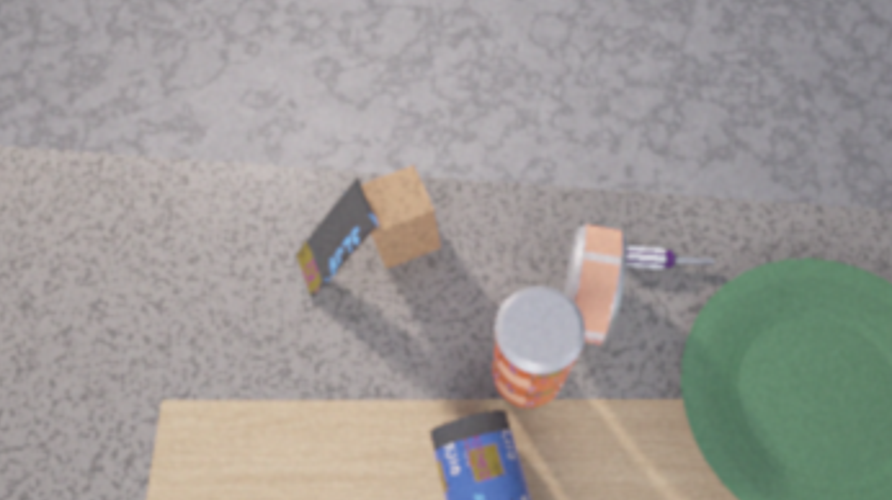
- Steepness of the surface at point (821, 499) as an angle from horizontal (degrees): 16
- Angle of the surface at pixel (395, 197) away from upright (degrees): 90
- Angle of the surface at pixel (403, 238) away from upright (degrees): 0
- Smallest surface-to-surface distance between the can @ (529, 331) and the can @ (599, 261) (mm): 6
